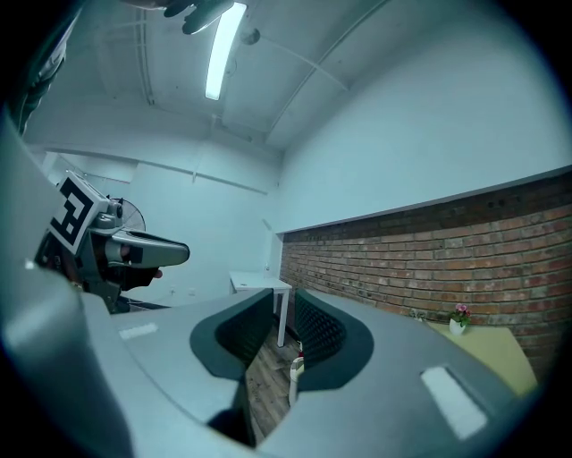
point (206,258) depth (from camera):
173.8 centimetres
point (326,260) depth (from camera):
131.1 centimetres
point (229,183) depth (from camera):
204.8 centimetres
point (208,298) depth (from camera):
166.0 centimetres
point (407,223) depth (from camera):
71.7 centimetres
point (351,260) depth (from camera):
105.6 centimetres
